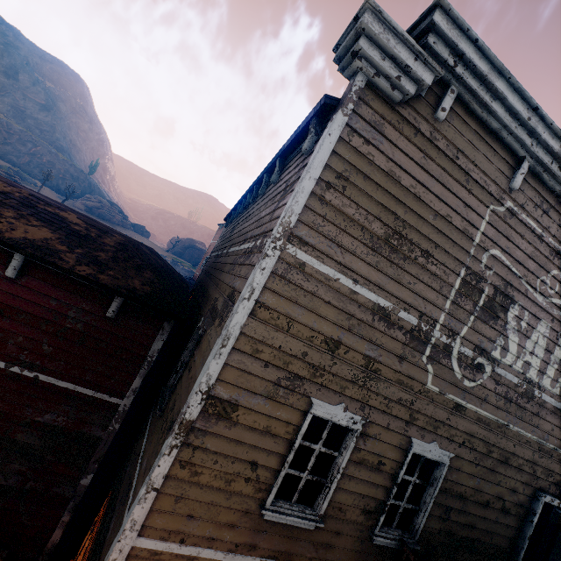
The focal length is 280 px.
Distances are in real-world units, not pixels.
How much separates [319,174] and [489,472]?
6.17 meters

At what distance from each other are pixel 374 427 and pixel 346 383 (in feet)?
3.00

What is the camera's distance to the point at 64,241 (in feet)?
19.2

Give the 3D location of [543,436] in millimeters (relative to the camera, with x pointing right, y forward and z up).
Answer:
(5264, 5605, -3109)

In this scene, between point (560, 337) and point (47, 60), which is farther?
point (47, 60)

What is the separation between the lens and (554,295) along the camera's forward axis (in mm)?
5422

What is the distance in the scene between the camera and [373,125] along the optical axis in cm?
395

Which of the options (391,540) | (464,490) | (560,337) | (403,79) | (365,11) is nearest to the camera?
(365,11)

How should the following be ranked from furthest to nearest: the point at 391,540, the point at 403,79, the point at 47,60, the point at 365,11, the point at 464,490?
the point at 47,60 → the point at 464,490 → the point at 391,540 → the point at 403,79 → the point at 365,11

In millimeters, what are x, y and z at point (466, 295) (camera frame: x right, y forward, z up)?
(3134, 4719, -258)

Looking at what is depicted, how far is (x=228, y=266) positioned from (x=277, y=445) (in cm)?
382

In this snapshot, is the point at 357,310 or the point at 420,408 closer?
the point at 357,310

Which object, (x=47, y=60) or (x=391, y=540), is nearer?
(x=391, y=540)

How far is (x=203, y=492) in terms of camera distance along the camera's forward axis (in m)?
3.57

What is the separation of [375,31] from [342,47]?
522 millimetres

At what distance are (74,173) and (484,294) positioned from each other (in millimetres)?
67249

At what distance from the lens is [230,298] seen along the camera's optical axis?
441 centimetres

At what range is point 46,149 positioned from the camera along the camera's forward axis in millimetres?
49906

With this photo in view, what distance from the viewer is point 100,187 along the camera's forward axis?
59750mm

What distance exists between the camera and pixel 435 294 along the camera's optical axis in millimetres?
4520

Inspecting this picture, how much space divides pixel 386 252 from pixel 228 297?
100 inches

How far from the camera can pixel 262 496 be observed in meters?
3.81

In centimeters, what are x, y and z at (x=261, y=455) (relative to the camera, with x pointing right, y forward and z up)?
(-25, 378, -235)
